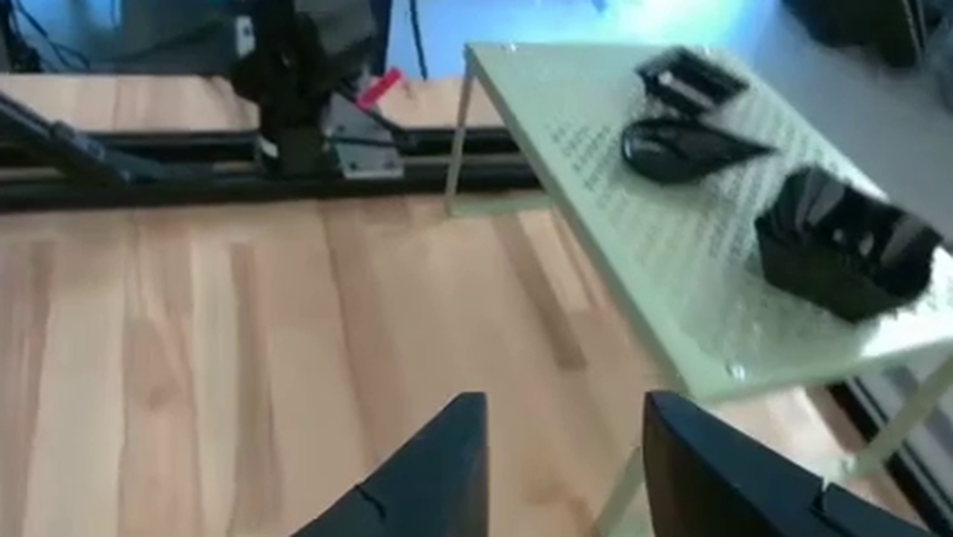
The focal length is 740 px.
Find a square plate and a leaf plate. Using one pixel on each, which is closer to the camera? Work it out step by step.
Square plate: pixel (845, 239), depth ≈ 39.6 cm
Leaf plate: pixel (684, 148), depth ≈ 44.5 cm
Compare the depths: 39.6 < 44.5
Closer to the camera: square plate
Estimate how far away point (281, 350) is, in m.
0.490
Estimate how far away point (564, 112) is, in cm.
47.9
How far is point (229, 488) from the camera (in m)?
0.416
